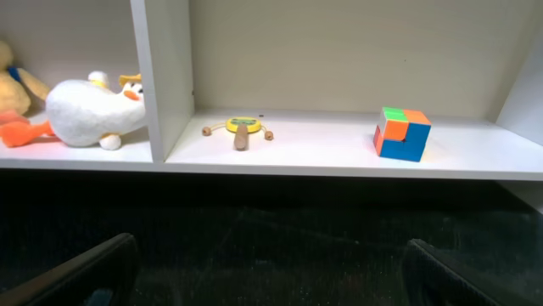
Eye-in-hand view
1. Distance, the surface at (x=122, y=294) to the surface at (x=180, y=263)?
22.1 cm
2. The surface at (x=297, y=255) and the surface at (x=446, y=206): how much farther off is the second one?
9.1 cm
3. How far away does the surface at (x=250, y=124) sit from the point where this was shot?
38.9 cm
4. Please tell me the depth of the surface at (x=122, y=294) as seen from the camera.
8.8 cm
5. Range to the surface at (x=85, y=70)?
41.8 cm
